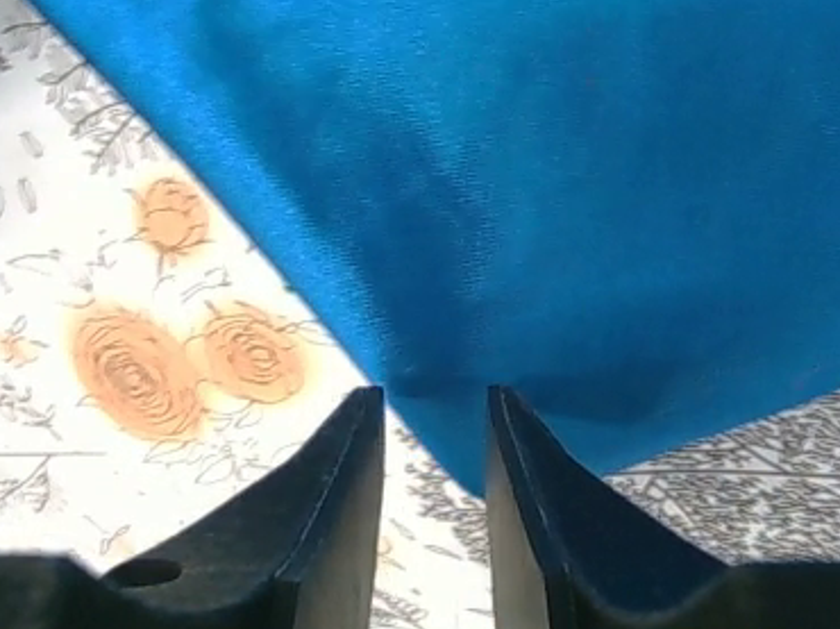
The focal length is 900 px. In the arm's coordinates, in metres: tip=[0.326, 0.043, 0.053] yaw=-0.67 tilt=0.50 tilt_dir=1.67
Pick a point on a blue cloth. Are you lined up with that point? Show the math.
Blue cloth: pixel (654, 82)
Going straight down, the gripper lands at: (476, 338)
Error right in the image ≈ 0.026 m
Error up in the image ≈ 0.049 m
Image right, in the arm's axes = (cos(yaw), sin(yaw)) = (cos(-0.67), sin(-0.67)) = (0.784, -0.621)
Image up, in the arm's axes = (-sin(yaw), cos(yaw)) = (0.621, 0.784)
Move = error right * image right + error up * image up = 0.026 * (0.784, -0.621) + 0.049 * (0.621, 0.784) = (0.051, 0.022) m
Target = tip + move = (0.326, 0.043) + (0.051, 0.022) = (0.377, 0.065) m
Length of the move = sqrt(0.051^2 + 0.022^2) = 0.056 m
Lined up (within 0.02 m)? 0.056 >= 0.02, so no
